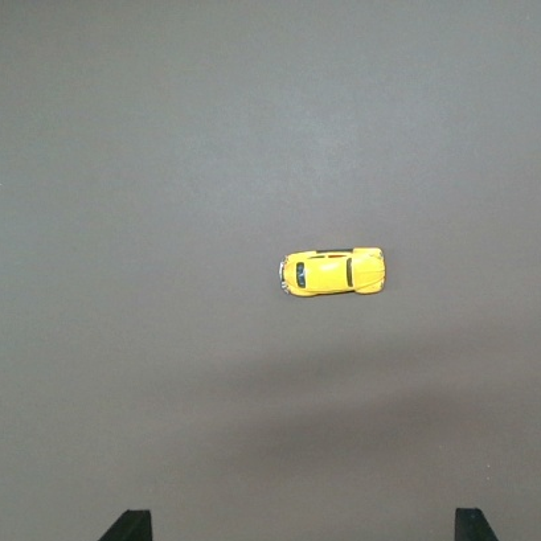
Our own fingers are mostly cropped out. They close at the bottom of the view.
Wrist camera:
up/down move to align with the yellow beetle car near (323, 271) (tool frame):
up by 83 mm
